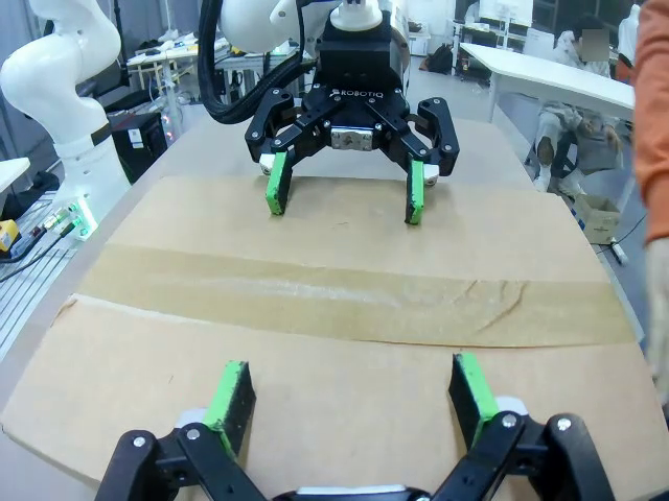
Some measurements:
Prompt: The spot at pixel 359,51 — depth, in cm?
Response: It's 24.3 cm away.

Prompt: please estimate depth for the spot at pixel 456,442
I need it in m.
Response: Roughly 0.123 m from the viewpoint.

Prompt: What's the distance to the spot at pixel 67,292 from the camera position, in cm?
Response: Approximately 34.0 cm.

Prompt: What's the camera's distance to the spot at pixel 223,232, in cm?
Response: Estimated at 24.4 cm.

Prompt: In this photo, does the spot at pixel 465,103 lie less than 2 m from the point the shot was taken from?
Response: nope

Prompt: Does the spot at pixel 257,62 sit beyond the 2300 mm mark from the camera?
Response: nope

